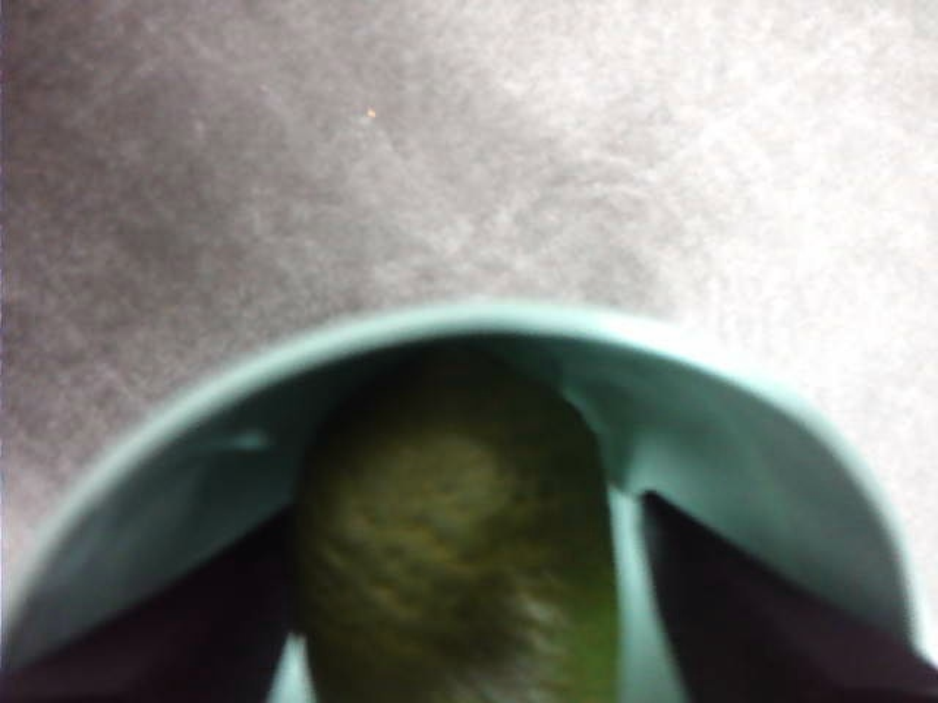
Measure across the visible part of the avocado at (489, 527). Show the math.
Real size ≈ 4.5 cm
Opposite edges: (296, 527), (610, 527)
Size in the image = 610 - 296 = 314 px
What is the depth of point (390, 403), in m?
0.09
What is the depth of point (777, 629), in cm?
7.7
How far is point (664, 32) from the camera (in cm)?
12.5
